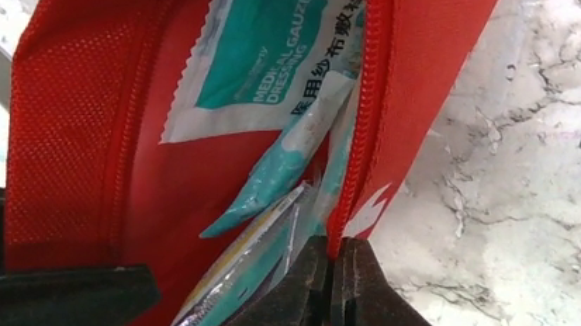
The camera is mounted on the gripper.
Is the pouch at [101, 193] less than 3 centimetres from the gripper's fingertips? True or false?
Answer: False
